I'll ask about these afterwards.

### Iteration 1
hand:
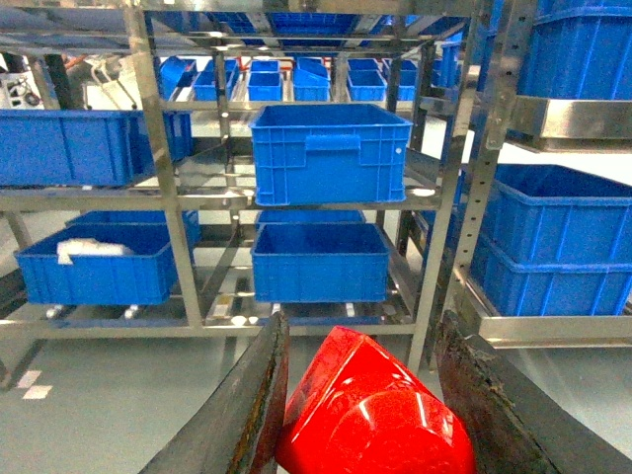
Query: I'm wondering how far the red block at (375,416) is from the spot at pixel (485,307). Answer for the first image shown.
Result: 114.5 centimeters

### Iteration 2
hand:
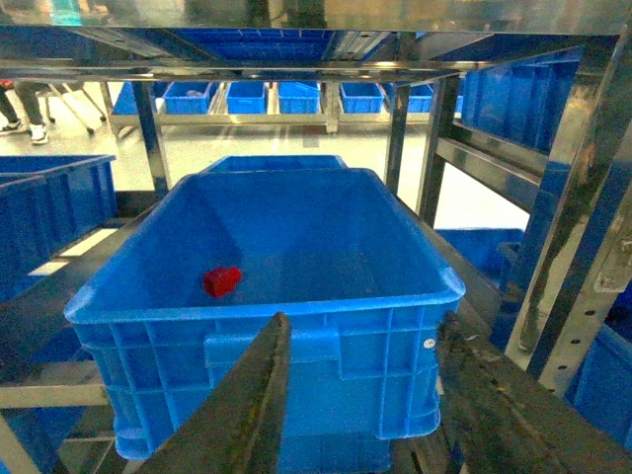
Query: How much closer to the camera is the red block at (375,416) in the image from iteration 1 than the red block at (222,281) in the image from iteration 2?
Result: 55.0 centimeters
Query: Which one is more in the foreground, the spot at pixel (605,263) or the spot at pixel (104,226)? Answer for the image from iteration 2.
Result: the spot at pixel (605,263)
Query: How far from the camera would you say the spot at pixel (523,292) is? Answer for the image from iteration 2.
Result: 43.7 centimeters
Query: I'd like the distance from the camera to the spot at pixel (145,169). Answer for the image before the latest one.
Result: 104.3 centimeters
